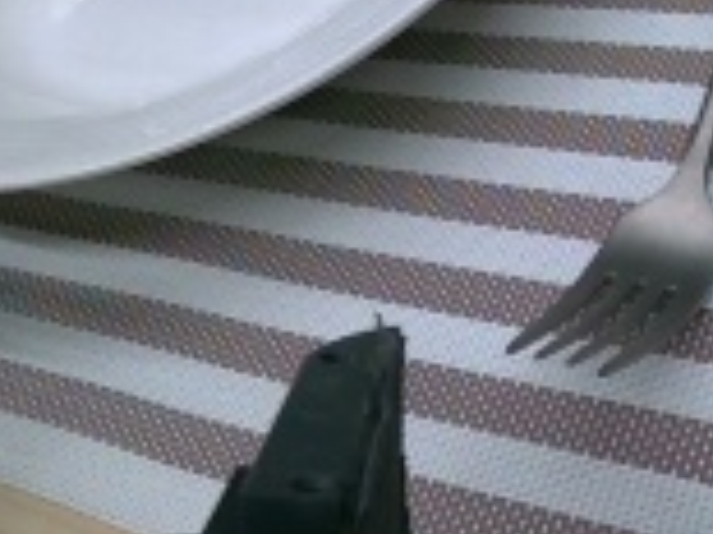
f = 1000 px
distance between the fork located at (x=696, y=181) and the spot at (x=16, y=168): 13.6 centimeters
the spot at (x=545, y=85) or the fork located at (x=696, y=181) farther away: the spot at (x=545, y=85)
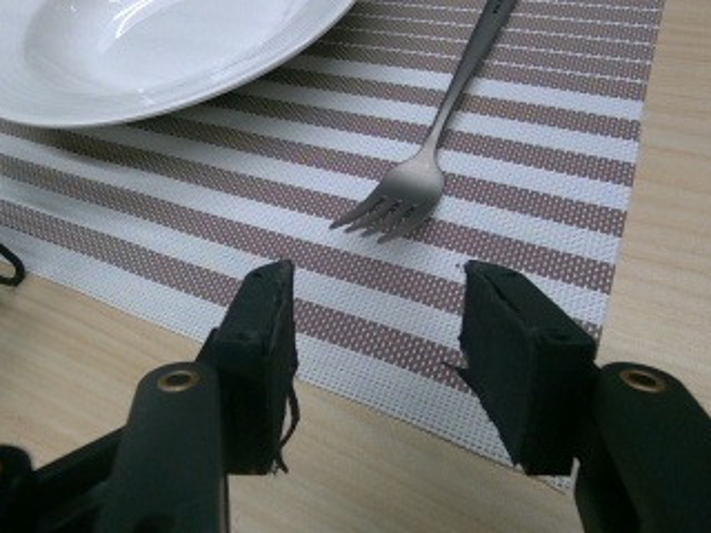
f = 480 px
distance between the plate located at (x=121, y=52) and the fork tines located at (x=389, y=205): 17.9 centimeters
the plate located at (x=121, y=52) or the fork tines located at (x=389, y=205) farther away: the plate
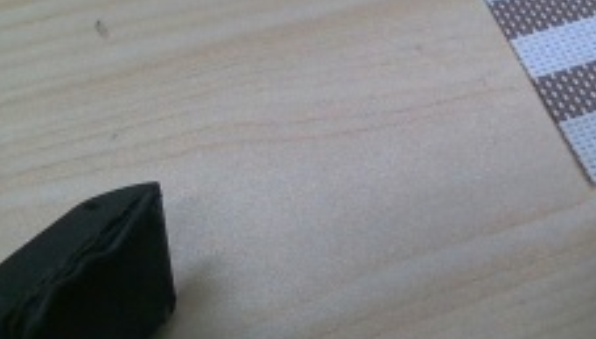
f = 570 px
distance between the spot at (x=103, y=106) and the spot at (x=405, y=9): 6.8 centimeters
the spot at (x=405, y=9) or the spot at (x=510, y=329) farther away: the spot at (x=405, y=9)
